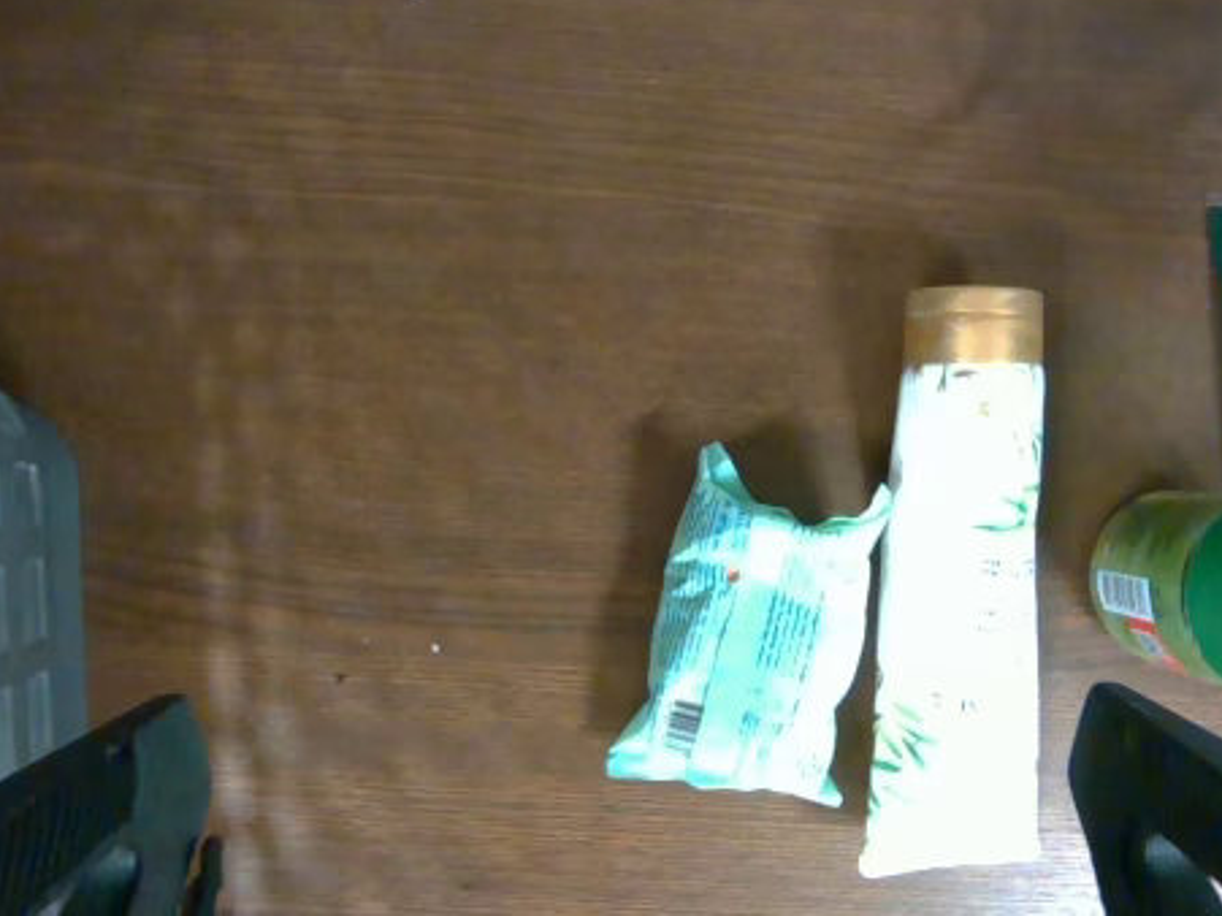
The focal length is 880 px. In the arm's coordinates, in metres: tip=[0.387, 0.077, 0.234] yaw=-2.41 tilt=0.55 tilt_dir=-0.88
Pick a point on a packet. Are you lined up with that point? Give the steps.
Packet: at (760, 627)
Going straight down, the gripper lands at: (624, 576)
Offset right in the image ≈ 0.047 m
Offset up in the image ≈ -0.015 m
Image right, in the arm's axes = (cos(yaw), sin(yaw)) = (cos(-2.41), sin(-2.41)) = (-0.744, -0.668)
Image up, in the arm's axes = (-sin(yaw), cos(yaw)) = (0.668, -0.744)
Move = offset right * image right + offset up * image up = 0.047 * (-0.744, -0.668) + (-0.015) * (0.668, -0.744) = (-0.045, -0.020) m
Goal = tip + move = (0.387, 0.077) + (-0.045, -0.020) = (0.342, 0.057) m
Distance to move = sqrt((-0.045)^2 + (-0.020)^2) = 0.049 m
Lined up (within 0.02 m)? 0.049 >= 0.02, so no
